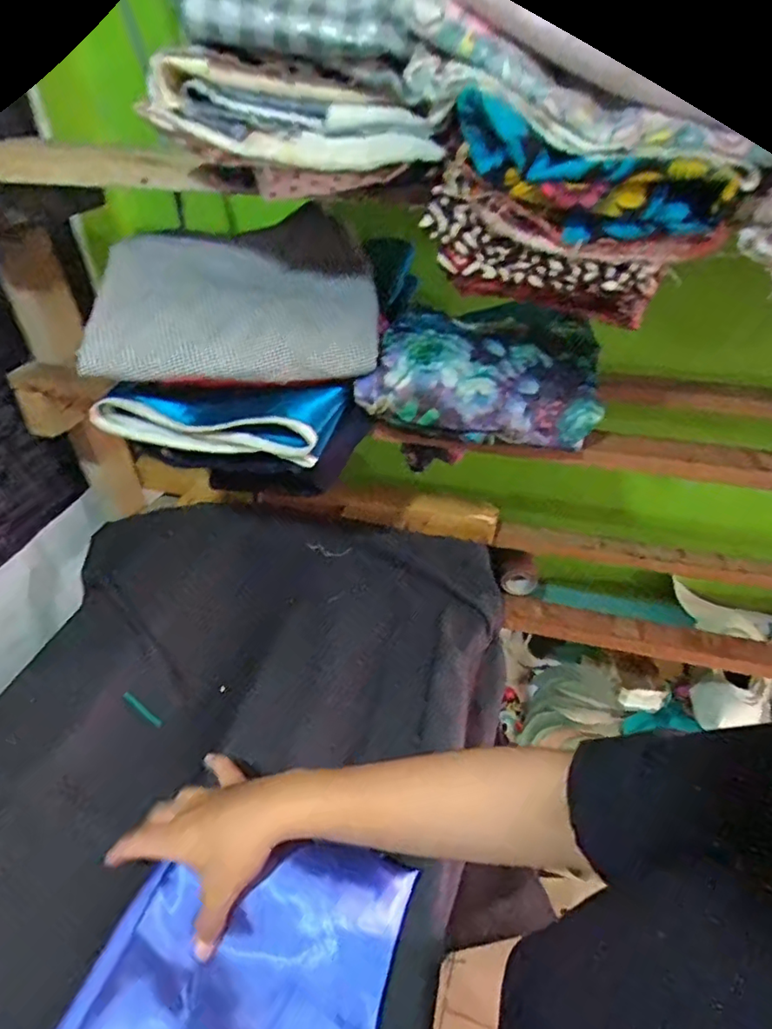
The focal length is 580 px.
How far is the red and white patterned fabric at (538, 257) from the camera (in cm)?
40.5
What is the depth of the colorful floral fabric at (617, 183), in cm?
35.3
